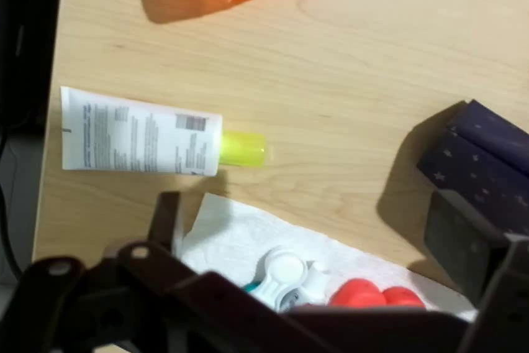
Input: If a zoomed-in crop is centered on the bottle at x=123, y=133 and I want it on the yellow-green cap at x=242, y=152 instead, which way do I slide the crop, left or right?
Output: right
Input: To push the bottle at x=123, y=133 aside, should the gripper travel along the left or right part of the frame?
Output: left
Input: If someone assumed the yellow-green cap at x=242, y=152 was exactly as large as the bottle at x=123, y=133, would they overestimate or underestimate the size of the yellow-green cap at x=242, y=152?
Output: overestimate
